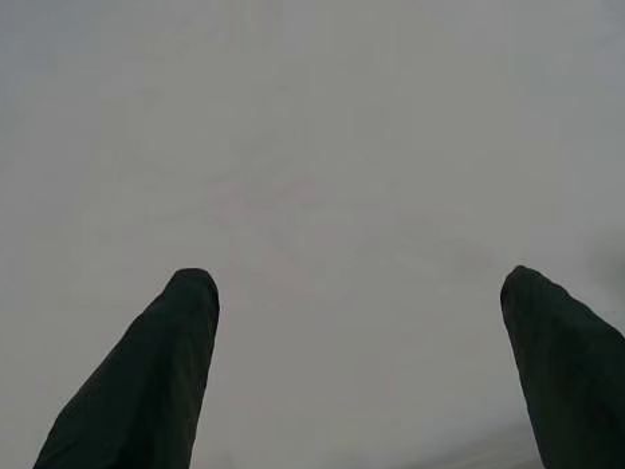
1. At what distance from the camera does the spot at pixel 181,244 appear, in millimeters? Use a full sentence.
The spot at pixel 181,244 is at a depth of 441mm.
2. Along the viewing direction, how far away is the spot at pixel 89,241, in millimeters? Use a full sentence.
The distance from the camera to the spot at pixel 89,241 is 456mm.
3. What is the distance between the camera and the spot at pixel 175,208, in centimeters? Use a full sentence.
Measured from the camera, the spot at pixel 175,208 is 46.5cm away.
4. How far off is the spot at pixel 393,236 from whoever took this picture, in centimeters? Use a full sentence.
The depth of the spot at pixel 393,236 is 41.8cm.
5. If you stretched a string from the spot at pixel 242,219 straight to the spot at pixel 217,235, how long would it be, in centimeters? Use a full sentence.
Between the spot at pixel 242,219 and the spot at pixel 217,235, the distance is 2.3cm.
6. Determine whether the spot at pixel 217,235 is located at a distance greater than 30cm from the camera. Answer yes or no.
Yes
